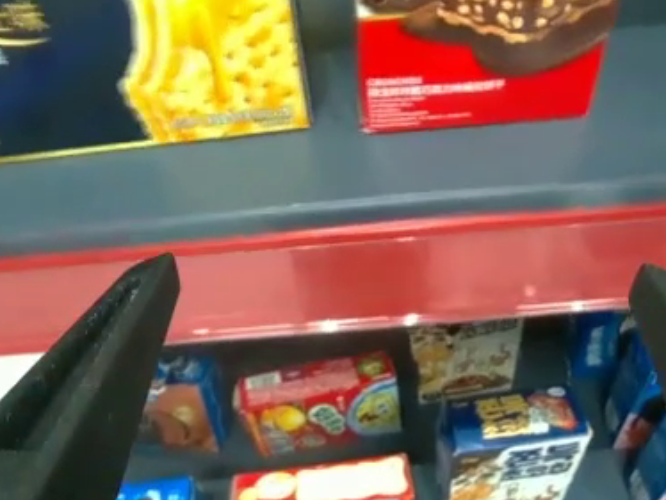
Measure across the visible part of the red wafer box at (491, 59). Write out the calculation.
True span ≈ 9.5 cm
Opposite edges: (358, 59), (601, 59)
Span in the image = 601 - 358 = 243 px
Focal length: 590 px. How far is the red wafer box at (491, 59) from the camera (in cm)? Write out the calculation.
Distance = focal length × true span / span in the image = 590 × 9.5 / 243 = 23.1 cm
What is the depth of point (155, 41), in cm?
22.2
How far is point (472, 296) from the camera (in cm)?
22.3
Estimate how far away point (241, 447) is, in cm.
56.5
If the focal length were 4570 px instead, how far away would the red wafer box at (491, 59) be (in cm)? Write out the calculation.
Distance = focal length × true span / span in the image = 4570 × 9.5 / 243 = 178.7 cm
